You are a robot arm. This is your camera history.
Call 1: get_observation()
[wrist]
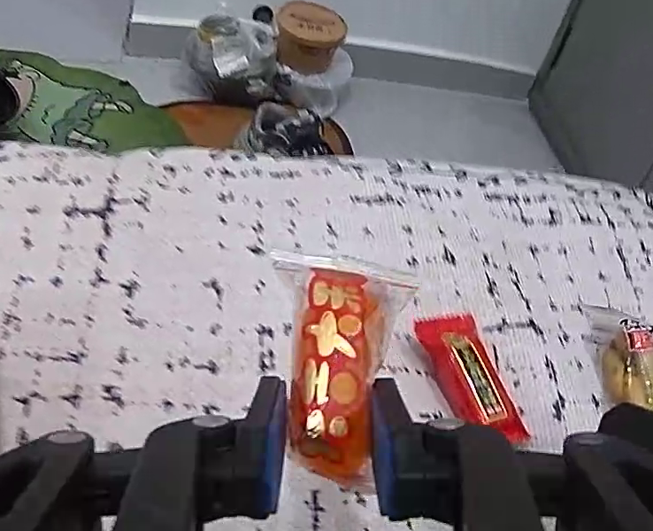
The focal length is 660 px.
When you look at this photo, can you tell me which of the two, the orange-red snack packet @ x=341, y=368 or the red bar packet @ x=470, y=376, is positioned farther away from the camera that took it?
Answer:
The red bar packet.
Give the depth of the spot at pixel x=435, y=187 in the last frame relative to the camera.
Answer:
39.5 cm.
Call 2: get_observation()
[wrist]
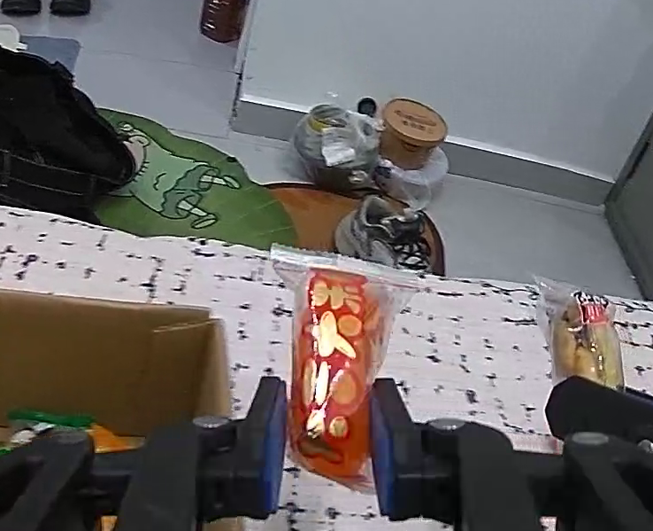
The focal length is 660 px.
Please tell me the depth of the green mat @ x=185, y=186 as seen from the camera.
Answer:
122.3 cm.
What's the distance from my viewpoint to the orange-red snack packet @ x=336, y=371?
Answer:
14.5 cm.
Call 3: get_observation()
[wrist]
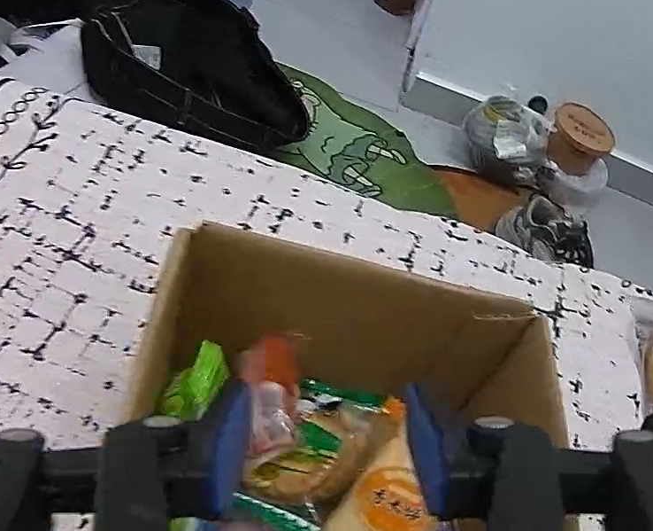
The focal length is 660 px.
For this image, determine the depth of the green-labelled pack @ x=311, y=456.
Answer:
26.2 cm.
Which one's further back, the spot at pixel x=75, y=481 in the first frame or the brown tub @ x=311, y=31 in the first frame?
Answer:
The brown tub @ x=311, y=31 in the first frame.
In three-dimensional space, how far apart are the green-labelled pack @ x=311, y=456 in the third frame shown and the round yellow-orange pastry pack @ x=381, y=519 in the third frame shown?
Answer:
4.3 cm.
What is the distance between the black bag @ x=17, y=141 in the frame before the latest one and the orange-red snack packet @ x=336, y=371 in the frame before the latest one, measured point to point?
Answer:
95.7 cm.
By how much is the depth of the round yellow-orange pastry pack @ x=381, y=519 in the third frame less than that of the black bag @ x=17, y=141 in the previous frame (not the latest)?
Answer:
70.6 cm.
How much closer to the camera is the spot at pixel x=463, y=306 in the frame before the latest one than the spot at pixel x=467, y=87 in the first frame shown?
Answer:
100.9 cm.
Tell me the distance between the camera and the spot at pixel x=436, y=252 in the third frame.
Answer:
41.1 cm.
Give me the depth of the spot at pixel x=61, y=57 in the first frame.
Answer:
123.3 cm.
